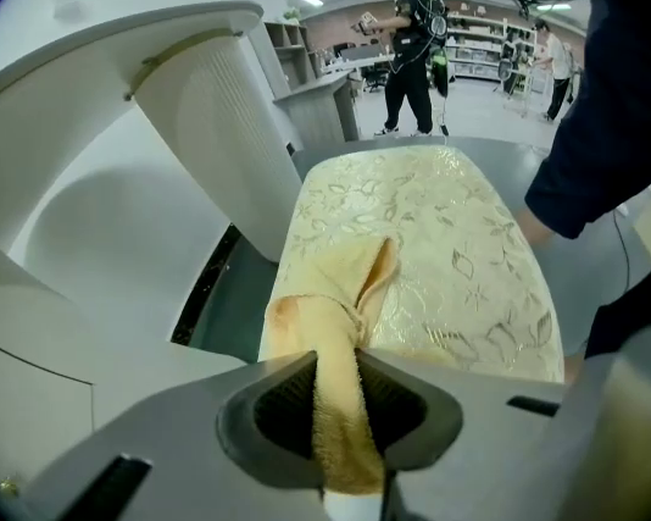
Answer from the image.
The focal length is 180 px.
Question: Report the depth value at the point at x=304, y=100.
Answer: approximately 1059mm

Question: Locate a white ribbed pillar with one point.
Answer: x=231, y=136

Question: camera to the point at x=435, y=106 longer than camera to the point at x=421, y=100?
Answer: yes

